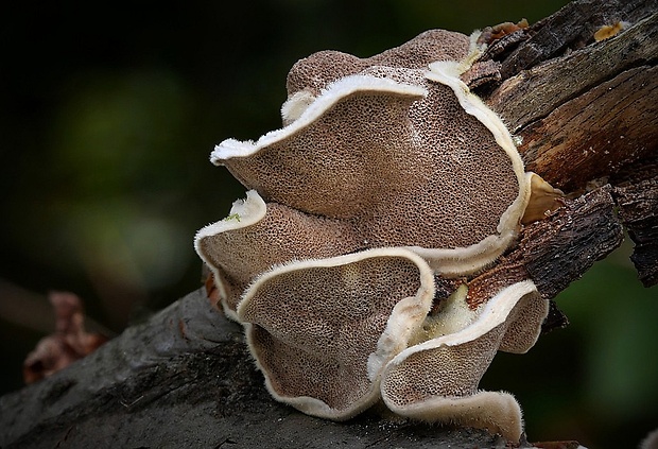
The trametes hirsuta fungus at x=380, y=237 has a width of 5 cm.
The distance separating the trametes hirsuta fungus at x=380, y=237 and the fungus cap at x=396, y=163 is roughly 1 cm.
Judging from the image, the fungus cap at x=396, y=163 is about 4 cm long.
